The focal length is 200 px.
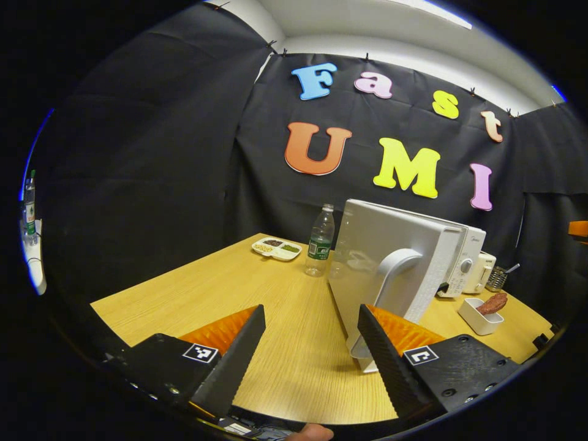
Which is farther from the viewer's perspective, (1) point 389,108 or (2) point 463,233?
(1) point 389,108

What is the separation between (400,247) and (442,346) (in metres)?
0.13

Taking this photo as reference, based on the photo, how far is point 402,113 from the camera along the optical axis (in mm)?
757

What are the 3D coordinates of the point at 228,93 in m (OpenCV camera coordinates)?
(-0.326, -0.657, 0.682)

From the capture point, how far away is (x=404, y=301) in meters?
0.14

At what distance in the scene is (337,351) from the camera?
0.23 m

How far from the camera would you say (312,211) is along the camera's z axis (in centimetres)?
85.1

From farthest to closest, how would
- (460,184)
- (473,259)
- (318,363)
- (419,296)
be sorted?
(460,184) > (473,259) > (318,363) > (419,296)

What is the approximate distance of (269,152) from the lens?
2.762 ft

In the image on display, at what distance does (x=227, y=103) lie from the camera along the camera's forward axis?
2.321 feet

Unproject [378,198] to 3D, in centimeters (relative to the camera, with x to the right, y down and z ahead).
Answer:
(37.6, -11.2, 81.0)

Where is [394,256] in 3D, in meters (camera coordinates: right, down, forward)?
(0.088, 0.037, 0.154)

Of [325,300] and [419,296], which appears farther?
[325,300]

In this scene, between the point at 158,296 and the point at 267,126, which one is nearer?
the point at 158,296

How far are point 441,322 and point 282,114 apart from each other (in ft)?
3.56

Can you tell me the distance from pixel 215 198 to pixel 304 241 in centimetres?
45.6

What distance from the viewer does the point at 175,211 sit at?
2.218 ft

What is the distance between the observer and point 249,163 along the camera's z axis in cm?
84.3

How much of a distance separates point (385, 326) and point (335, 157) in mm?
846

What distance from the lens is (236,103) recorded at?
29.20 inches

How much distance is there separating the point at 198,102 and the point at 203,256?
76.0cm

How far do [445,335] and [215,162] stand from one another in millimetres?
999

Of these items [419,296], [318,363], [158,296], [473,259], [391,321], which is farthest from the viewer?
[473,259]
